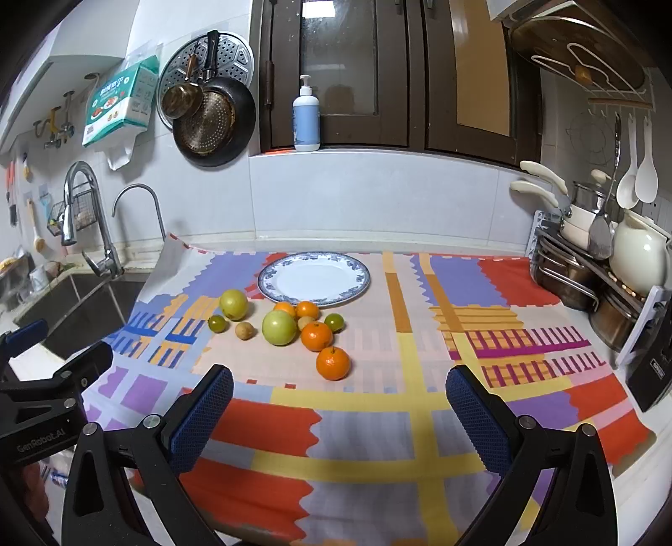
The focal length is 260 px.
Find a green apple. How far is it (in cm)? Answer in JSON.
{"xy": [278, 326], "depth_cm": 33.7}
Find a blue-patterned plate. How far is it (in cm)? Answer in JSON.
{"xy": [325, 279], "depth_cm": 51.2}
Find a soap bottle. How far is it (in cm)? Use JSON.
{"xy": [306, 105], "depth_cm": 45.1}
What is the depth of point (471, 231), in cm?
57.0
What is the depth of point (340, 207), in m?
0.57
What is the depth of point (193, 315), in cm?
40.9
